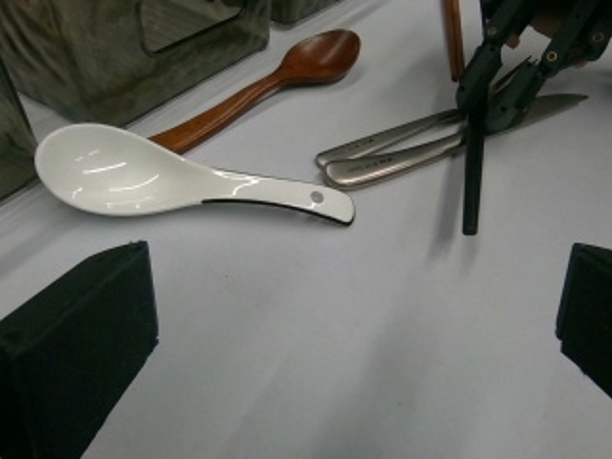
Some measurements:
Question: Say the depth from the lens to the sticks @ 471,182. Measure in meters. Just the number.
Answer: 0.211

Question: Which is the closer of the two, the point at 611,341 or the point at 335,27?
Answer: point at 611,341

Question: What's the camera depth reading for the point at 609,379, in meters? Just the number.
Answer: 0.073

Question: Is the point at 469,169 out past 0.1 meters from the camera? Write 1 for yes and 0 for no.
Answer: 1

